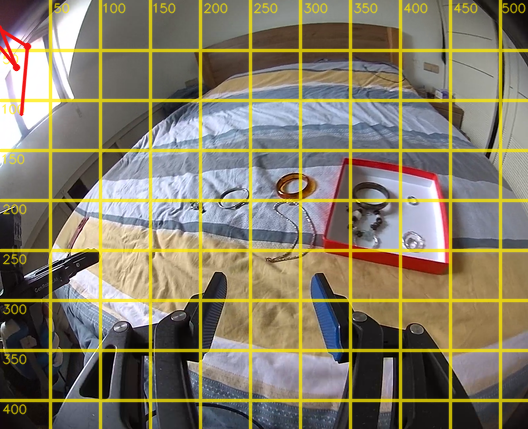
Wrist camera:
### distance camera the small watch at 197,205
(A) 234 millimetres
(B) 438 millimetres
(B) 438 millimetres

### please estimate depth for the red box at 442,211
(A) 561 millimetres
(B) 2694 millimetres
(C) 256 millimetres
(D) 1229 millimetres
(C) 256 millimetres

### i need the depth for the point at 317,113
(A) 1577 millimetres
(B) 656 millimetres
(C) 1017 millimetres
(B) 656 millimetres

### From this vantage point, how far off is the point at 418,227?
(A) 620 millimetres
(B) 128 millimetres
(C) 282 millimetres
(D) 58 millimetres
(C) 282 millimetres

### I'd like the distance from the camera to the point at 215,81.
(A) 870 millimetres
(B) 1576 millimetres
(B) 1576 millimetres

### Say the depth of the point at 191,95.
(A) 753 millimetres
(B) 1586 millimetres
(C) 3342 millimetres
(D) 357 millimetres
(B) 1586 millimetres

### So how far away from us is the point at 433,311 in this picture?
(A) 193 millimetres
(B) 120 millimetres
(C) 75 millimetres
(A) 193 millimetres

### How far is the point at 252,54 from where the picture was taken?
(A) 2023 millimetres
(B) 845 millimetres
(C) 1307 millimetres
(C) 1307 millimetres

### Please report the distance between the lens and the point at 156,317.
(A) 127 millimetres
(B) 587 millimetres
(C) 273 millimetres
(C) 273 millimetres

